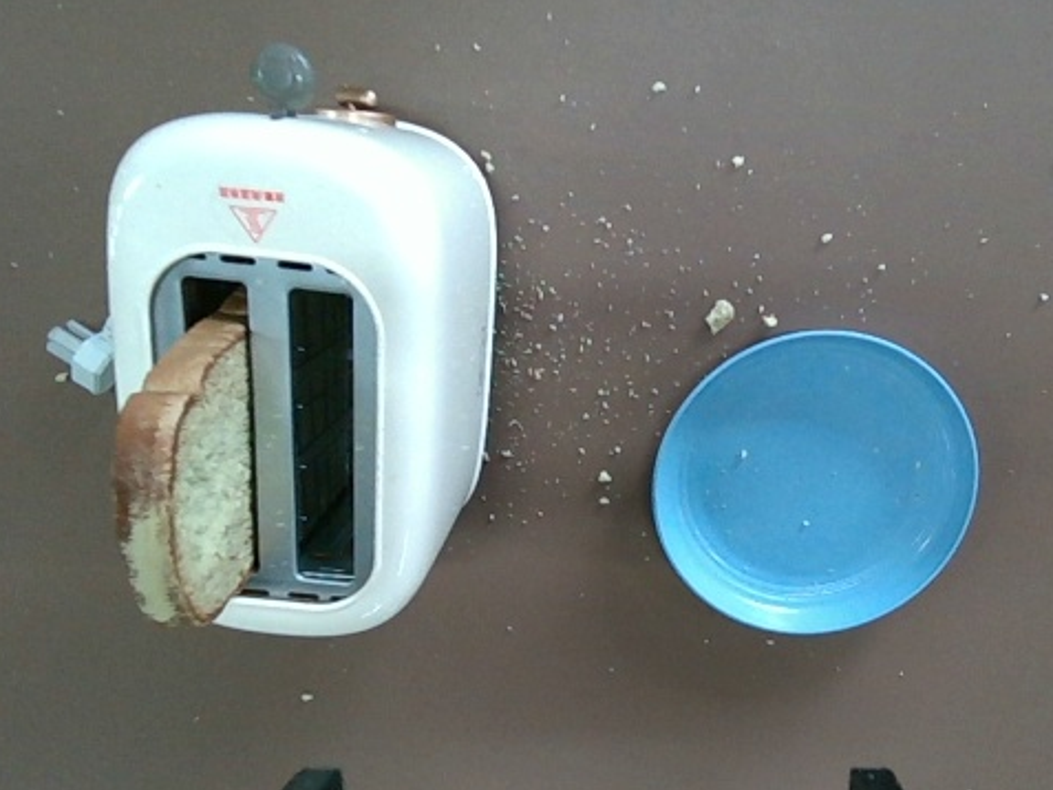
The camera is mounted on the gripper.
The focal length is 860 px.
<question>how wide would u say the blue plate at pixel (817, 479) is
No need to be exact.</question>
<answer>20 centimetres</answer>
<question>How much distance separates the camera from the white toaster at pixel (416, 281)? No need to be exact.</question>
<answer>34 centimetres</answer>
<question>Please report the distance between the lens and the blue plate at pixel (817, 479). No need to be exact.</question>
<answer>54 centimetres</answer>
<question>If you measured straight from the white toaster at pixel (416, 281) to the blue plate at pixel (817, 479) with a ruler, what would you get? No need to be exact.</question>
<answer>29 centimetres</answer>
